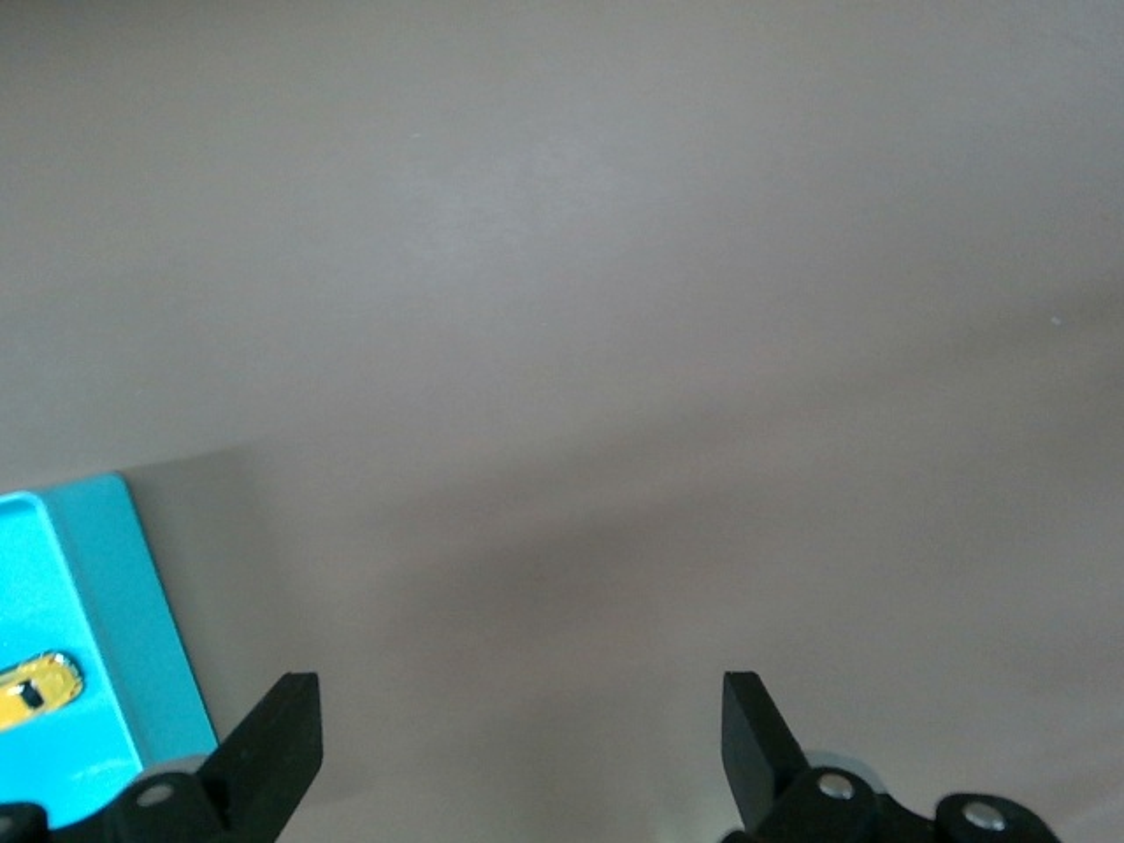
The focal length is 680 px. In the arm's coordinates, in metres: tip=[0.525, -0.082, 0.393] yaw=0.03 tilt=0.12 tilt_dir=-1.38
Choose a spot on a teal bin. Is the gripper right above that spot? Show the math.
Teal bin: at (79, 587)
Going straight down, the gripper lands at: (545, 406)
Offset right in the picture ≈ -0.321 m
Offset up in the picture ≈ -0.098 m
Picture right, in the arm's axes = (cos(yaw), sin(yaw)) = (cos(0.03), sin(0.03)) = (1.000, 0.030)
Picture up, in the arm's axes = (-sin(yaw), cos(yaw)) = (-0.030, 1.000)
Move = offset right × picture right + offset up × picture up = -0.321 × (1.000, 0.030) + (-0.098) × (-0.030, 1.000) = (-0.318, -0.108) m
Goal = tip + move = (0.525, -0.082) + (-0.318, -0.108) = (0.207, -0.190) m
Distance to move = √((-0.318)² + (-0.108)²) = 0.336 m
Lined up (within 0.02 m)? 0.336 ≥ 0.02, so no
